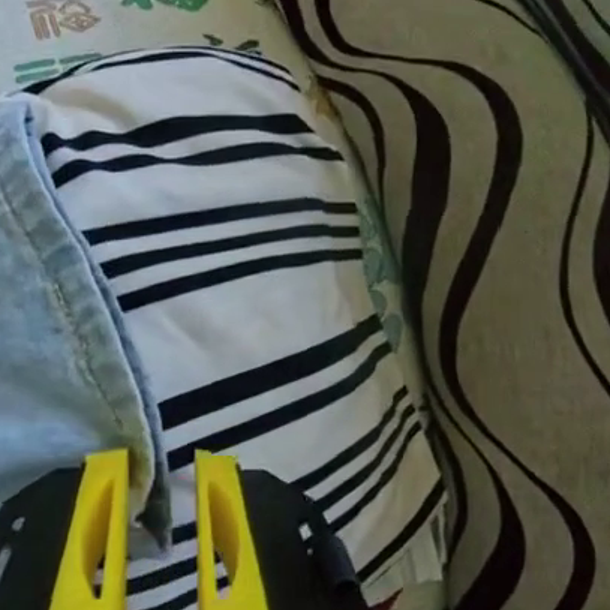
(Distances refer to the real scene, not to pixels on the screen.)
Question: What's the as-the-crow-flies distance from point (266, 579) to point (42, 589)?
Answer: 0.044 metres

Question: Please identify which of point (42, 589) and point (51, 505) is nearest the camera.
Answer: Point (42, 589)

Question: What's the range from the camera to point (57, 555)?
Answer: 0.062 metres

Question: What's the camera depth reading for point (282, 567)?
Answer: 0.072 metres

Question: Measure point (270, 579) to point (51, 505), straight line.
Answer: 0.052 metres

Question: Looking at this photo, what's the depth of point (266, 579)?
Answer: 0.069 metres

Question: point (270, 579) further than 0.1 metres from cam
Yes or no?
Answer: No

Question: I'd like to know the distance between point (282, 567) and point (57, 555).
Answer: 0.046 metres

